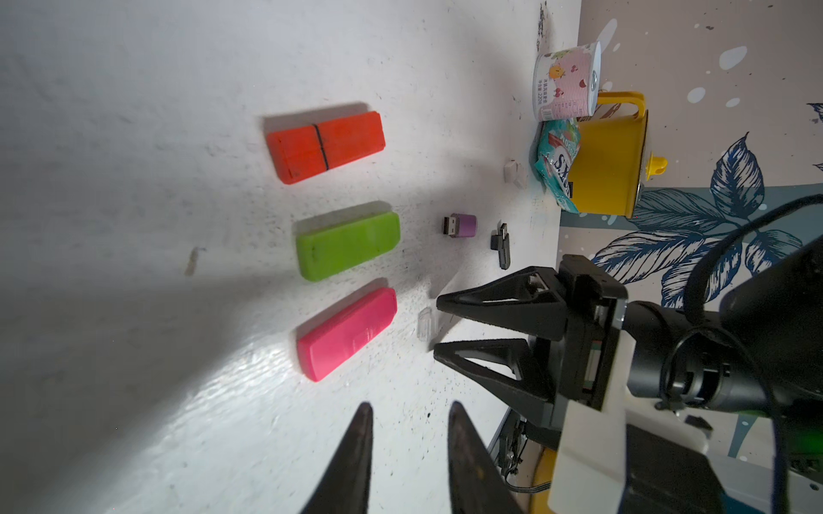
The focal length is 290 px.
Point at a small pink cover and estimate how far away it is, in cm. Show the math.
Pixel: (355, 325)
Edge pixels: (300, 365), (396, 300)
Apparent size = √((396 - 300)² + (365 - 300)²) = 116 px
True size ≈ 5.6 cm
Distance from the camera = focal length × true size / apparent size = 290 × 5.6 / 116 = 14.0 cm
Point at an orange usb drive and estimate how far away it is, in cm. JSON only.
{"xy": [313, 148], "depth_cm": 10.7}
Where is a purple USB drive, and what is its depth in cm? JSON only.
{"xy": [458, 223], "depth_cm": 21.3}
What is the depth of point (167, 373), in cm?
8.5
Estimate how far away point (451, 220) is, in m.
0.21
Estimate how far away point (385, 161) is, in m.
0.15
